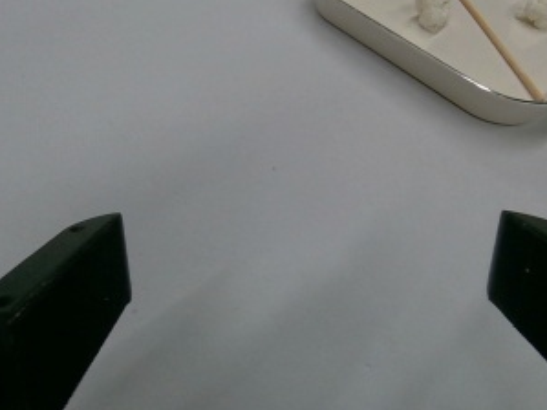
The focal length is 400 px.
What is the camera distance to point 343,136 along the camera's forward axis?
171 mm

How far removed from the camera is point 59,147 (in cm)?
15.7

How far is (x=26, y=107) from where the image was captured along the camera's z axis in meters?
0.169

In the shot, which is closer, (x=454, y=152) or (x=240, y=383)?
(x=240, y=383)

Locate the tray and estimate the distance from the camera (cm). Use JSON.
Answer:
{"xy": [392, 59], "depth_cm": 19.8}

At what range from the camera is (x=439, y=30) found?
0.222 meters

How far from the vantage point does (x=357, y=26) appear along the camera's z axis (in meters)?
0.201

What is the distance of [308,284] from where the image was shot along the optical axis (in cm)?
13.1

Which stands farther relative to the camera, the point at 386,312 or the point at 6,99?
the point at 6,99

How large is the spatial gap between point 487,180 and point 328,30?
117 millimetres

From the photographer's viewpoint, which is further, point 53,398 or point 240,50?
point 240,50

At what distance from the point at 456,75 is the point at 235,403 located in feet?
0.510

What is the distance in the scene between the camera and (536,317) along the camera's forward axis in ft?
0.263

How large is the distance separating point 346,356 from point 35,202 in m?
0.120

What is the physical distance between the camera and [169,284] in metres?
0.127

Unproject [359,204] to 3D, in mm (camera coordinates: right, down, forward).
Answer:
(32, 0, 151)

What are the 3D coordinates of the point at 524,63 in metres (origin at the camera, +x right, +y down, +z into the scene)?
(0.131, -0.074, 0.209)

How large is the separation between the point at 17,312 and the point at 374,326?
0.324 feet
